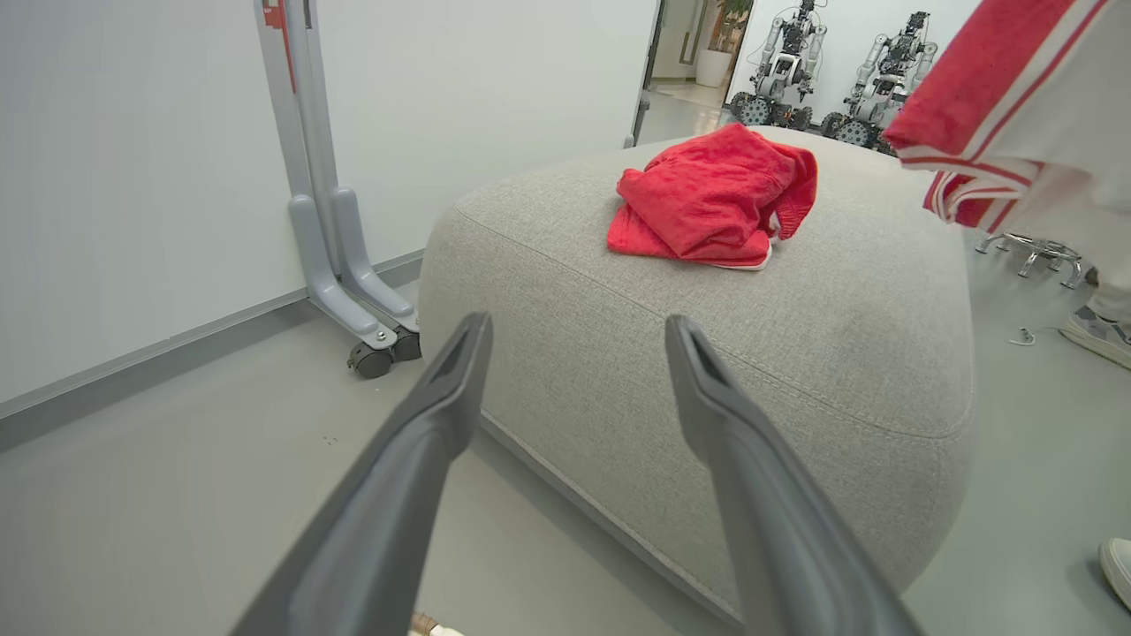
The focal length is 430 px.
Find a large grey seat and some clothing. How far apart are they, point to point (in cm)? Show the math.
Large grey seat: at (838, 328), depth ≈ 32.5 cm
Clothing: at (720, 197), depth ≈ 34.4 cm
Offset in the image plane ≈ 13.3 cm
Depth offset = 34.4 - 32.5 = 1.9 cm
Total distance = √(offset in the image plane² + depth offset²) = √(13.3² + 1.9²) = 13.4 cm
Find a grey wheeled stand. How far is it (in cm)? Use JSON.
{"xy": [343, 281], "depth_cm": 76.3}
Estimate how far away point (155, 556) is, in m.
0.425
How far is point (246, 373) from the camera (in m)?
0.642
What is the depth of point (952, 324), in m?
0.361
